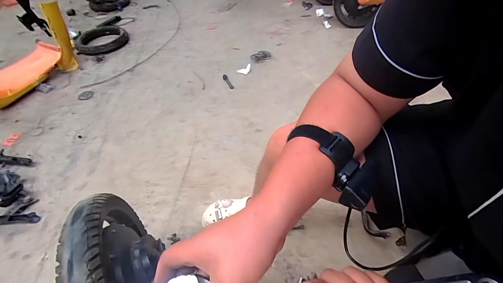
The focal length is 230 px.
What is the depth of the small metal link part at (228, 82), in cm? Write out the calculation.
Edge pixels: (223, 74), (232, 89)
Actual size ≈ 9.9 cm
Size in pixels = sqrt((232 - 223)^2 + (89 - 74)^2) = 17 px
Distance from the camera = focal length * actual size / size in pixels = 230 * 9.9 / 17 = 133.9 cm
